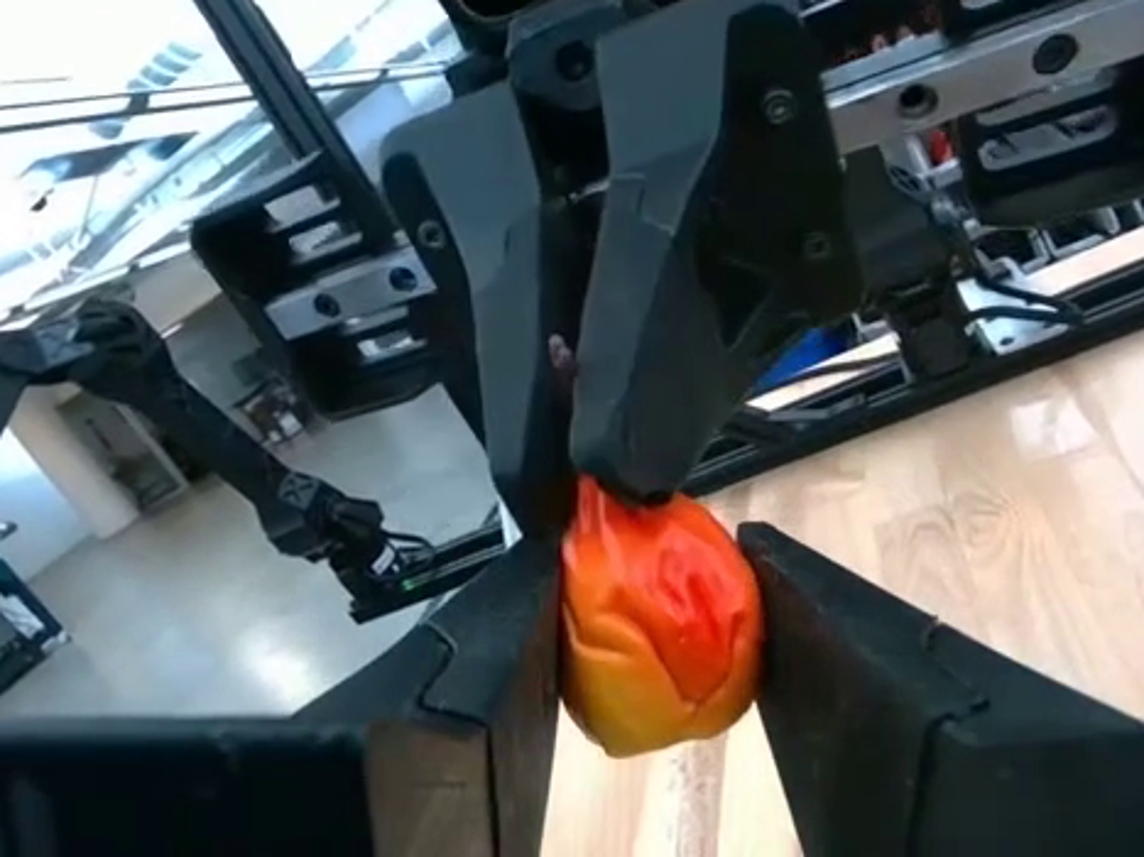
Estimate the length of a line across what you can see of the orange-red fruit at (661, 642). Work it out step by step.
Real size ≈ 2.7 cm
Edge pixels: (661, 503), (661, 748)
Size in the image = 748 - 503 = 245 px
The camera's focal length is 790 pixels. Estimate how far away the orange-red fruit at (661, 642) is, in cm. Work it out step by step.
Distance = focal length · real size / size in the image = 790 · 2.7 / 245 = 8.7 cm
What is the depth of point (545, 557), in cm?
9.2
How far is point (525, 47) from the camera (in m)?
0.144
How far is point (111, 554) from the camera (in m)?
5.216
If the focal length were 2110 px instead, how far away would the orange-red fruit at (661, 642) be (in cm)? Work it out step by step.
Distance = focal length · real size / size in the image = 2110 · 2.7 / 245 = 23.3 cm
